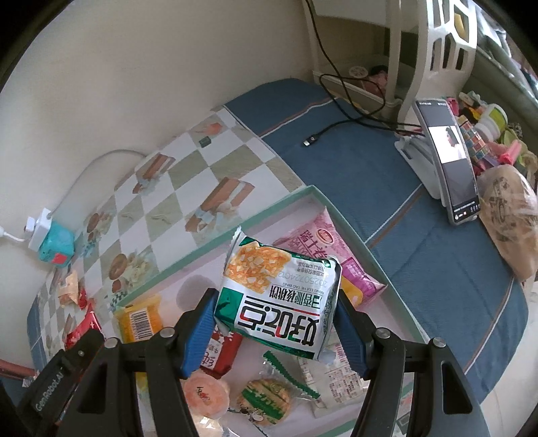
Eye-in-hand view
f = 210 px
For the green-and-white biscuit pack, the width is 2.4 inches.
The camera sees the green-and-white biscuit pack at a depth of 3.9 inches.
